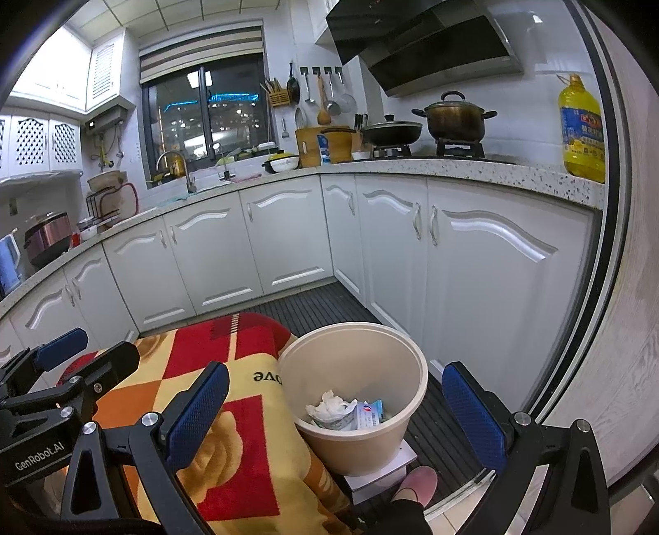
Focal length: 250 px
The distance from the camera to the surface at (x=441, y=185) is 22 inches.
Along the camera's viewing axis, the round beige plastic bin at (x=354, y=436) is 12 inches out.
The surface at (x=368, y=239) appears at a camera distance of 41 inches.
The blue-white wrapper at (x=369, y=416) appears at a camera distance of 18 inches.
